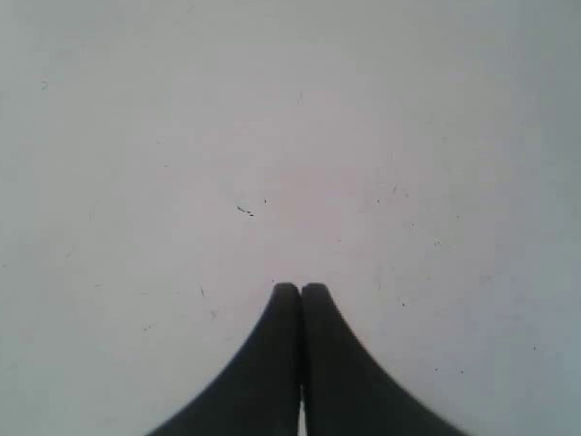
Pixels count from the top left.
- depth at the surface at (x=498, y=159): 35.3 centimeters
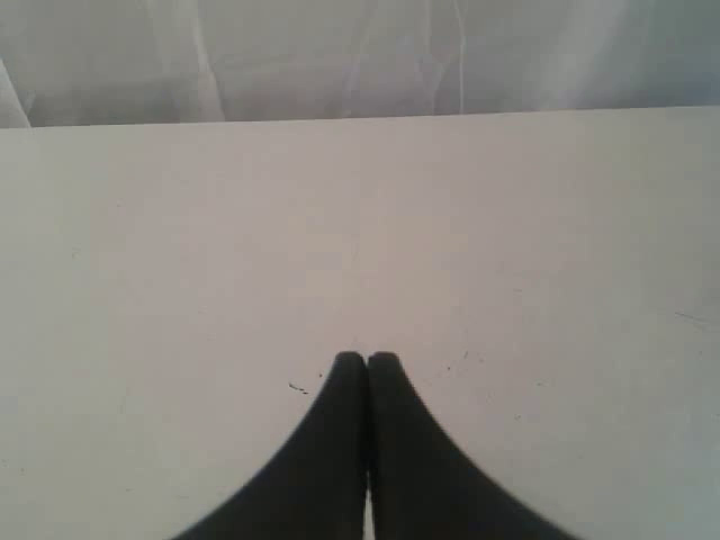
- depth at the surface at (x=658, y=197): 51.1 centimeters
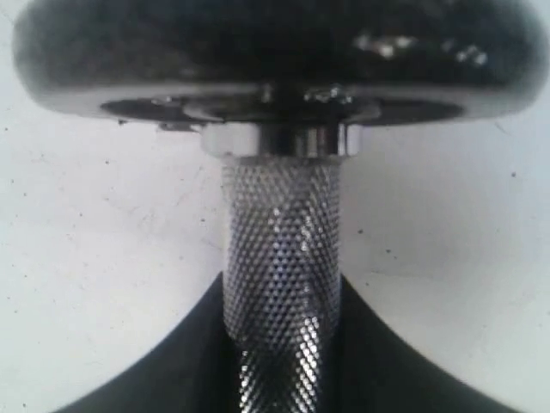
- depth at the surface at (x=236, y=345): 8.5 centimeters
